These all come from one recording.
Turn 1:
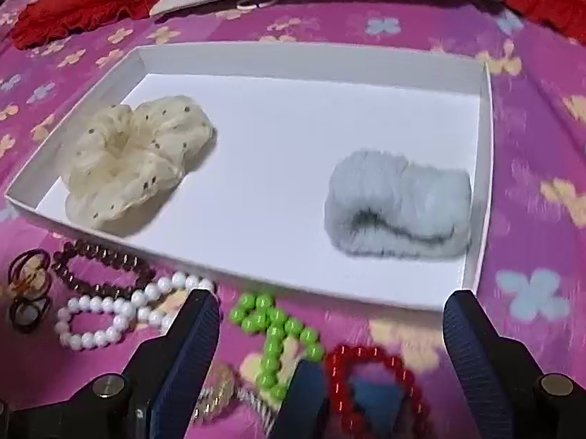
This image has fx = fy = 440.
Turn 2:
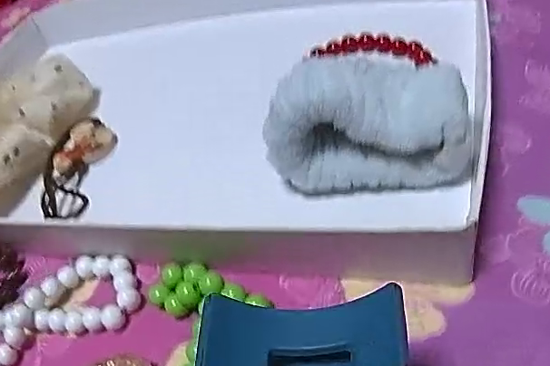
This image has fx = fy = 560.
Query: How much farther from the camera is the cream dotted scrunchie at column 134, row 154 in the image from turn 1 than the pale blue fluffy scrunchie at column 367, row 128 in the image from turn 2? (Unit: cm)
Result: 9.0 centimetres
